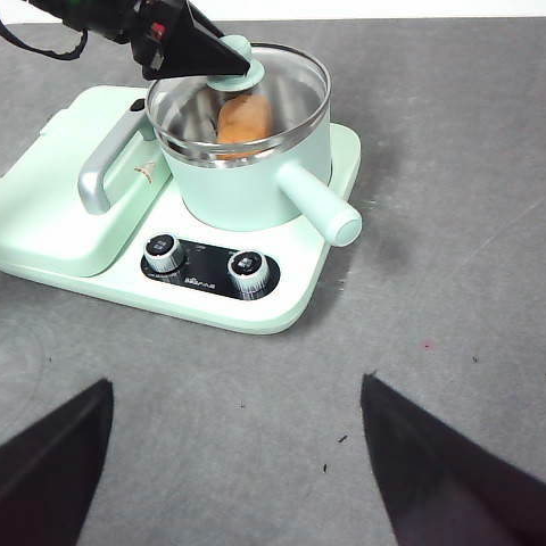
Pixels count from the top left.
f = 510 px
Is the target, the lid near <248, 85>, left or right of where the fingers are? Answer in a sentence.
The lid near <248, 85> is positioned to the gripper's right.
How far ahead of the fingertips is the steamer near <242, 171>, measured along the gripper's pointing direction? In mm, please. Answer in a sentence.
The remaining forward travel before the fingers are even with the steamer near <242, 171> is 317 millimeters.
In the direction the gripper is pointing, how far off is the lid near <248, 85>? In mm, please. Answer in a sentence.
Depth-wise, along the approach, the lid near <248, 85> lies in front of the fingers by 352 millimeters.
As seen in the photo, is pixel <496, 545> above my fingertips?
No.
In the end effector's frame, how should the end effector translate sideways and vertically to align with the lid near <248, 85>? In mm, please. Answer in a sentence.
The sideways and vertical offset from the gripper's axis to the lid near <248, 85> is 12 millimeters right and 61 millimeters up.
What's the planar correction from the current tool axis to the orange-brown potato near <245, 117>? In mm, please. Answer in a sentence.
To line the gripper up with the orange-brown potato near <245, 117> in its own frame, it should move 9 millimeters right and 36 millimeters up.
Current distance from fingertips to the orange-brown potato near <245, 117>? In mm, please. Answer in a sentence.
The gap between the jaw tips and the orange-brown potato near <245, 117> is about 359 millimeters.
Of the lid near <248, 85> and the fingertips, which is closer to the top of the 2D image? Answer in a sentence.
The lid near <248, 85> is closer to the top edge than the fingertips.
